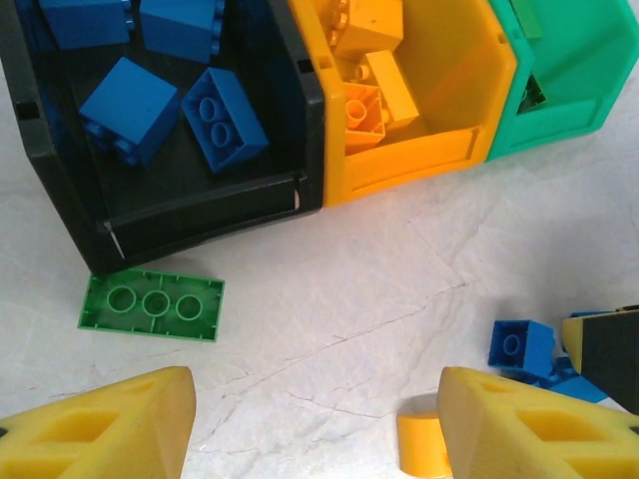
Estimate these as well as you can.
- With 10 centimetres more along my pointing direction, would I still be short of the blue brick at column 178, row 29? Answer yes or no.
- yes
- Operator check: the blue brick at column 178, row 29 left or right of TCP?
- left
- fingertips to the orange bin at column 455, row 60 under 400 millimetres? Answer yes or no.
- yes
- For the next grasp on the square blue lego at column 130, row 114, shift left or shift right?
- left
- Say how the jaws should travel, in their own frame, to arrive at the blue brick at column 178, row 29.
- left: 8 centimetres, then up: 8 centimetres, then forward: 18 centimetres
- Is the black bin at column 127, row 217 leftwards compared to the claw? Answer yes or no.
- yes
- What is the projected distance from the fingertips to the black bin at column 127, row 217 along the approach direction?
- 9 centimetres
